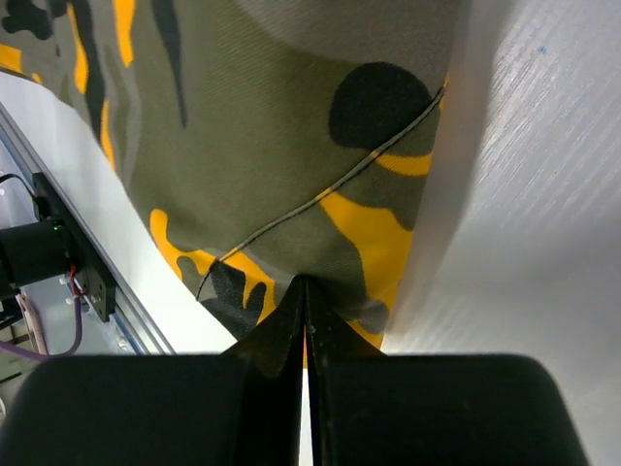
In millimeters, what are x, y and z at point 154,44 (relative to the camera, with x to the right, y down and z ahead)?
(-56, -69, 137)

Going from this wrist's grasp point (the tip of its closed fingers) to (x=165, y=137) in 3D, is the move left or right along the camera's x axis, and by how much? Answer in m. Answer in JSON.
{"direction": "left", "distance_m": 0.056}

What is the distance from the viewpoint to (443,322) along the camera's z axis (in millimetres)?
137

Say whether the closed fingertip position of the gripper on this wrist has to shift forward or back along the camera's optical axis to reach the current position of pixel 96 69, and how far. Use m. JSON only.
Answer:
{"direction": "forward", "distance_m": 0.042}

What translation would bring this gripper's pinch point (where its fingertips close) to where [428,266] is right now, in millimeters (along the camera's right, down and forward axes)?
(45, -9, -14)

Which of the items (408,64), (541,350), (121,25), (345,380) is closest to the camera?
(345,380)

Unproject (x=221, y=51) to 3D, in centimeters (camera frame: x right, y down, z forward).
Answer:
(-2.4, -5.1, 10.6)

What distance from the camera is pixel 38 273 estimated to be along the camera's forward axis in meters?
0.390

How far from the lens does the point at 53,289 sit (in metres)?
0.561

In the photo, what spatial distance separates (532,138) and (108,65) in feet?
0.602

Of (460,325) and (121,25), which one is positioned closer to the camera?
(460,325)

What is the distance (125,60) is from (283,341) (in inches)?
5.82

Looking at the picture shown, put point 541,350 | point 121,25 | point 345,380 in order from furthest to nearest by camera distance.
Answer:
point 121,25
point 541,350
point 345,380

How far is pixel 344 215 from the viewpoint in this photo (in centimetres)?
11.0

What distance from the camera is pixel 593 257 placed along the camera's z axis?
0.101 meters

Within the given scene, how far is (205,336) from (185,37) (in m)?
0.209

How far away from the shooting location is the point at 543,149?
0.102 metres

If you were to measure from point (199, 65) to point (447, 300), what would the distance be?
0.372 feet

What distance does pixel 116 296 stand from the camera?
38.6cm

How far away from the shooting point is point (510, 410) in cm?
3.1

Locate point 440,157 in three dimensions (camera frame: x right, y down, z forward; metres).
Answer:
(0.042, -0.025, 0.122)

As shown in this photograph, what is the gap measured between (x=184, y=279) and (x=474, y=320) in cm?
12.3

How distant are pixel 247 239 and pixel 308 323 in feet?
0.143

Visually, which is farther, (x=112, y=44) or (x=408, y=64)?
(x=112, y=44)

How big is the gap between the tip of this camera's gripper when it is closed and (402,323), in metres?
0.042

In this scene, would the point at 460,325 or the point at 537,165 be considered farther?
the point at 460,325

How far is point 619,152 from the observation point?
91mm
